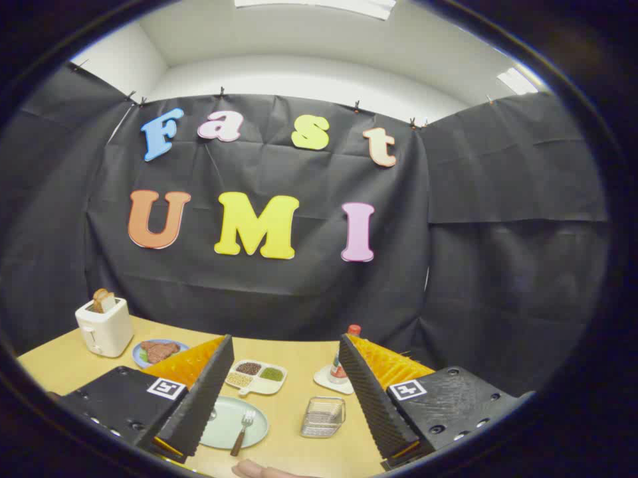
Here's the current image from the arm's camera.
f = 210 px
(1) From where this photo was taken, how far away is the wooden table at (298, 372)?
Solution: around 53.9 cm
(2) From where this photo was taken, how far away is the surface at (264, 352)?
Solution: around 63.9 cm
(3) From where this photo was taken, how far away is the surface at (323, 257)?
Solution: around 93.1 cm
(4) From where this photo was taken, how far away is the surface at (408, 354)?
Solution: around 92.2 cm
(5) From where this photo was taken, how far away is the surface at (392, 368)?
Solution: around 8.8 cm
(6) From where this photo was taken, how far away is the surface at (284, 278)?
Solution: around 87.9 cm
